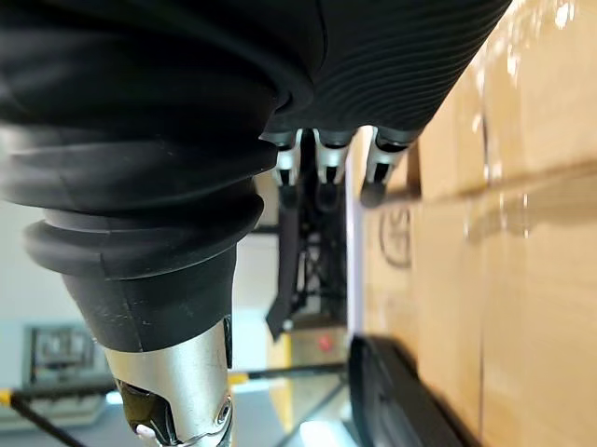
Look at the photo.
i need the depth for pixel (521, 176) Approx. 17 centimetres
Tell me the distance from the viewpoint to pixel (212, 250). Approx. 7 centimetres
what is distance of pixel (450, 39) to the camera Approx. 6 centimetres
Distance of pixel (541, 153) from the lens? Approx. 16 centimetres
